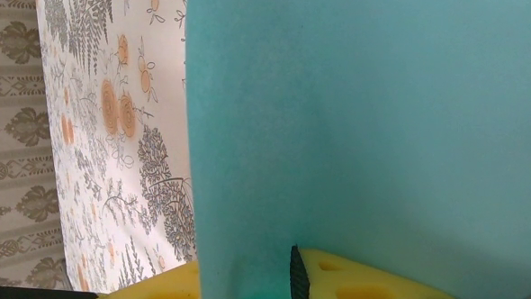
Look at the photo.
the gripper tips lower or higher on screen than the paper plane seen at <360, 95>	Lower.
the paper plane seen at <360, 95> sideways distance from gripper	Right 2.0 cm.
